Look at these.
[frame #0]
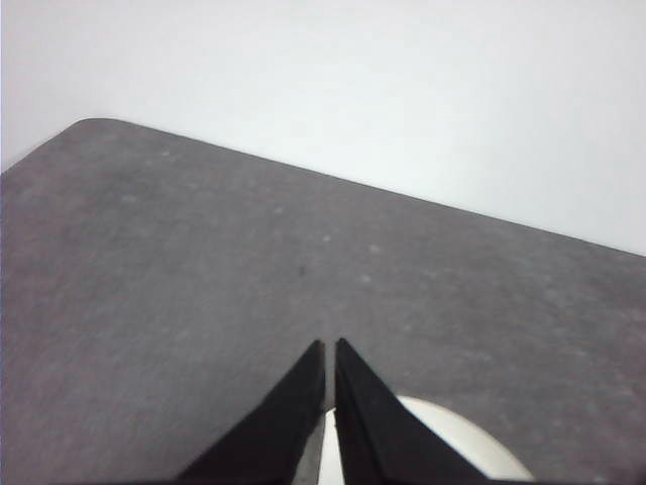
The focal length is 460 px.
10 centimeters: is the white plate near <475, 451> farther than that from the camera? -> yes
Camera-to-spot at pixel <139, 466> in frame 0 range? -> 28.8 centimeters, roughly.
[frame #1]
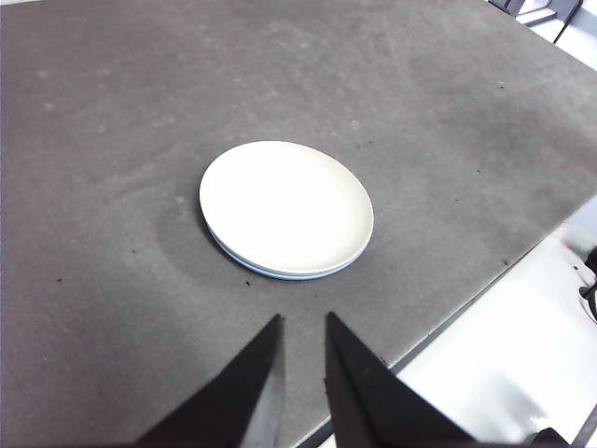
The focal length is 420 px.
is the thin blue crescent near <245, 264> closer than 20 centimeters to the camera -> no
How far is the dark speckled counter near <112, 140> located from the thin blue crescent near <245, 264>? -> Approximately 24.7 centimeters.
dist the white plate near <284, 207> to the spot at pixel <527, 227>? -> Close to 33.2 centimeters.
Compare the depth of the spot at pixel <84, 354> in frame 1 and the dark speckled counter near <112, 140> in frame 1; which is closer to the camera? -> The spot at pixel <84, 354> in frame 1 is the nearer one.
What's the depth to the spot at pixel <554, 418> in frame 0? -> That's 43.1 centimeters.
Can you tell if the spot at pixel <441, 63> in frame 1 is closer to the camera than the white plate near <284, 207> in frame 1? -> no
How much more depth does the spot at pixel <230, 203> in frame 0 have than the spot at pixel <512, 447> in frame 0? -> The spot at pixel <230, 203> in frame 0 sits 19.6 centimeters further back.
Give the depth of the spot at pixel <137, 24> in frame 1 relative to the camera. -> The camera is 70.2 centimeters from the spot at pixel <137, 24> in frame 1.
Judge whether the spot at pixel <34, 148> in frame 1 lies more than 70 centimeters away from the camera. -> no
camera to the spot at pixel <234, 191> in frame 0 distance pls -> 61.3 centimeters from the camera.
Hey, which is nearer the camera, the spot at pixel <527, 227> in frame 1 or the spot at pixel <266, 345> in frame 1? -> The closer one is the spot at pixel <266, 345> in frame 1.
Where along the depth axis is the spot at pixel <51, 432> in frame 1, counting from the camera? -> Roughly 33.6 centimeters.
